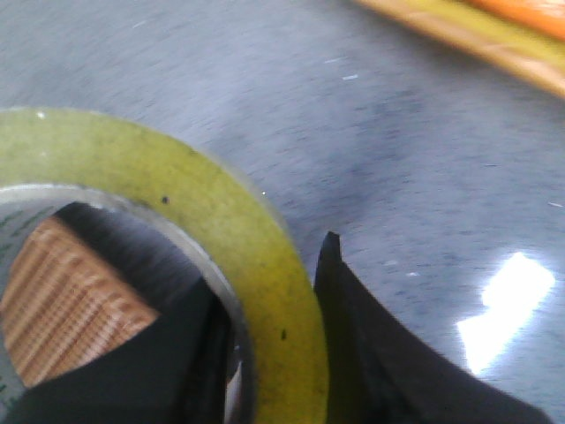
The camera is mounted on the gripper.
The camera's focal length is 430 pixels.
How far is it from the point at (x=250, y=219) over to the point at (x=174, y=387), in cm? 3.8 cm.
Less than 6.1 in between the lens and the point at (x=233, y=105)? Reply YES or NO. NO.
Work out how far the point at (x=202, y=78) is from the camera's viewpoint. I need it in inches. 13.0 in.
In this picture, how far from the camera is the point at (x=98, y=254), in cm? 33.0 cm.
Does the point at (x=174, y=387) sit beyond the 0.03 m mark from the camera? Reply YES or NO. YES.
